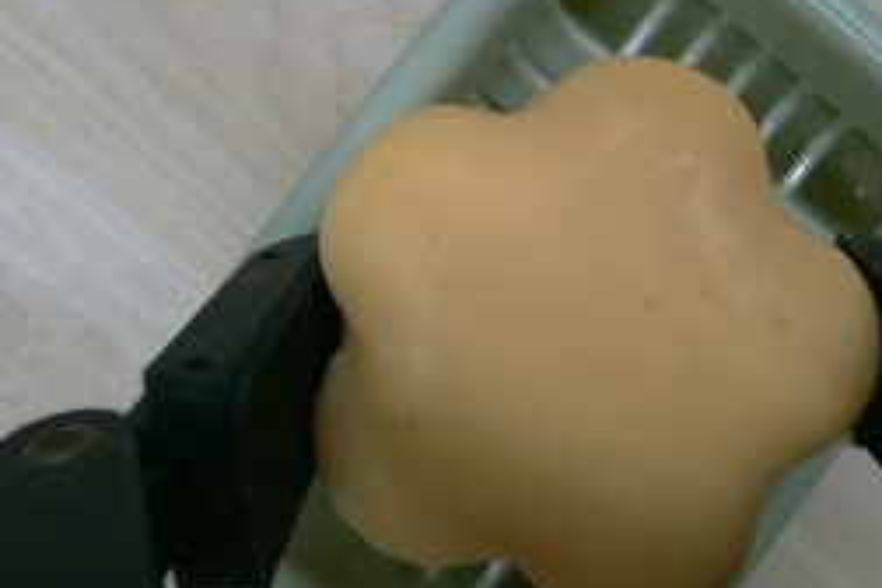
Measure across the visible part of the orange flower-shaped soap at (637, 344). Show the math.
Actual size ≈ 5.5 cm
Edge pixels: (347, 334), (875, 353)
Size in pixels = sqrt((875 - 347)^2 + (353 - 334)^2) = 528 px
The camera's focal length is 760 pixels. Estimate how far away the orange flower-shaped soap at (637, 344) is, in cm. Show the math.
Distance = focal length * actual size / size in pixels = 760 * 5.5 / 528 = 7.9 cm
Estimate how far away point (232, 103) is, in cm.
13.4
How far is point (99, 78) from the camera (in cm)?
13.2
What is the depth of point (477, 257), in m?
0.075
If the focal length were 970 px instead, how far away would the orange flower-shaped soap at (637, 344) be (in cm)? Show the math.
Distance = focal length * actual size / size in pixels = 970 * 5.5 / 528 = 10.1 cm
